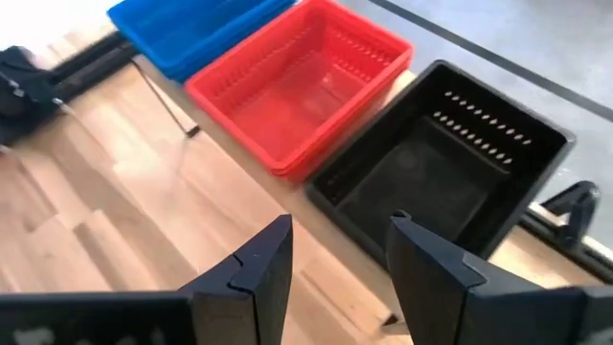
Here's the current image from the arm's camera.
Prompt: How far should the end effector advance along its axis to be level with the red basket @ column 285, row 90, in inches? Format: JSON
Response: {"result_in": 8.7}

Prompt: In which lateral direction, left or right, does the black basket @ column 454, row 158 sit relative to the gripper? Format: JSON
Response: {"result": "right"}

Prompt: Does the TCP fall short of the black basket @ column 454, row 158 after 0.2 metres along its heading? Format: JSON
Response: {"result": false}

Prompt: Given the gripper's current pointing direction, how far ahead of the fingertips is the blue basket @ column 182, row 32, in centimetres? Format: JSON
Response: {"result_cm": 31.2}

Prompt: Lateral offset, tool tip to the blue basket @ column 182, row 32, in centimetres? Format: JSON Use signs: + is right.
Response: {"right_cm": -16.8}

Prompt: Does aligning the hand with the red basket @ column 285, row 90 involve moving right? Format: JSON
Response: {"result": false}

